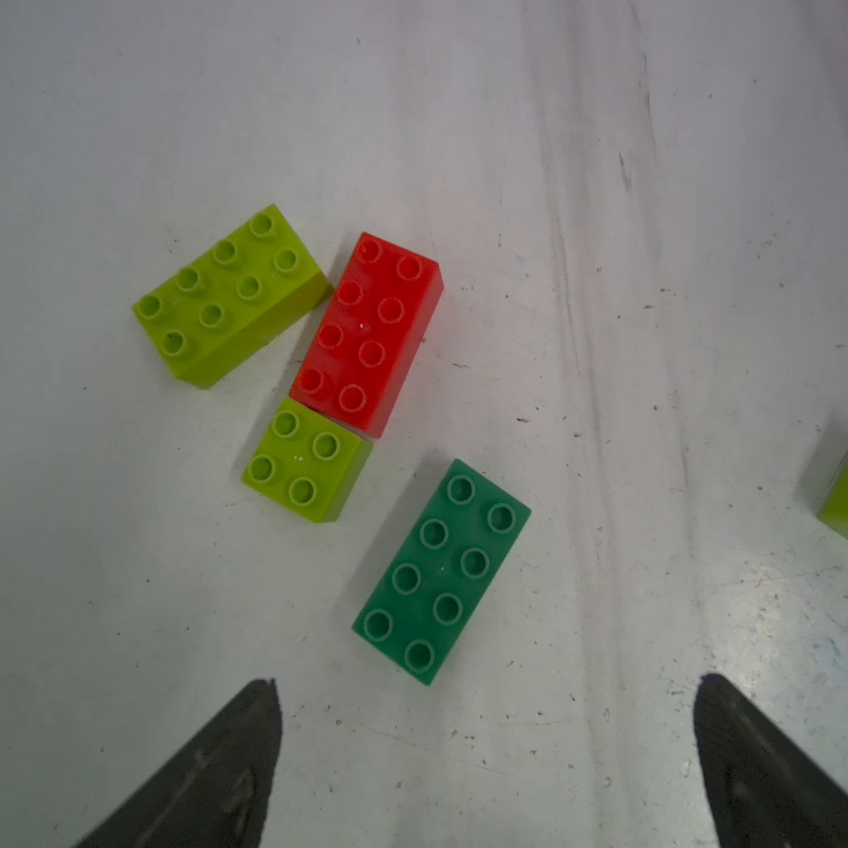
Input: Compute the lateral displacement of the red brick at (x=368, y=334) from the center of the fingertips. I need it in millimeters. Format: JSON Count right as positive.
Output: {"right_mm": -38}
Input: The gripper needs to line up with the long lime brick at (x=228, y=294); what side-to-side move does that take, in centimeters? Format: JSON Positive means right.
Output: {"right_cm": -8.8}
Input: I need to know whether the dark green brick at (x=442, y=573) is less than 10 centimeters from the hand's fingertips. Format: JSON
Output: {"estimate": true}
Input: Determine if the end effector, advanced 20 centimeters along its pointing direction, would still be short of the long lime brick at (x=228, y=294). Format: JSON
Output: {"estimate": false}
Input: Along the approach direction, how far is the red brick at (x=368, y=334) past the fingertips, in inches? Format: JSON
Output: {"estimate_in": 4.0}
